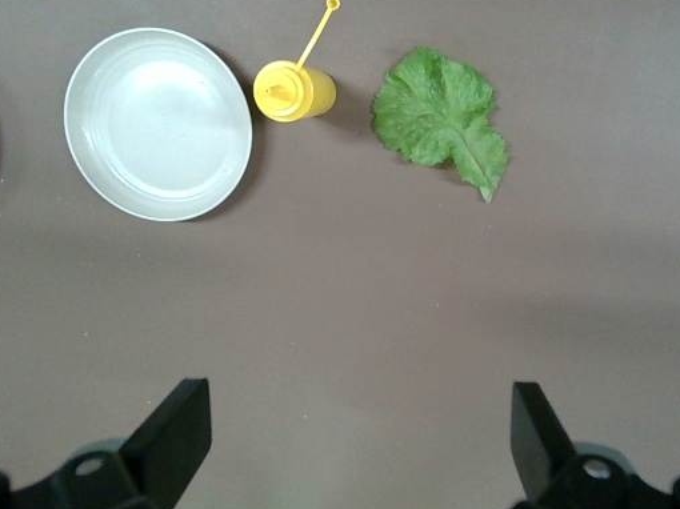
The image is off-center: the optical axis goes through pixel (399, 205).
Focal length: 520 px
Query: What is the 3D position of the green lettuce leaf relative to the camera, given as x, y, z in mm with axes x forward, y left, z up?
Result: (523, -34, 103)
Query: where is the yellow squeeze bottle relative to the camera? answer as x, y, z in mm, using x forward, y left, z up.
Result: (392, 80, 87)
